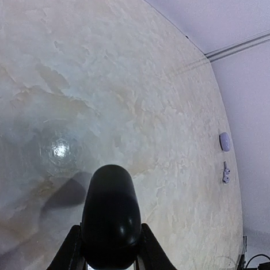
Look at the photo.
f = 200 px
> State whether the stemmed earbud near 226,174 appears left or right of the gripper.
right
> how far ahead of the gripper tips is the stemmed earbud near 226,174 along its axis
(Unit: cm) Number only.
27.1
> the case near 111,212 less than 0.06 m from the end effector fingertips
yes
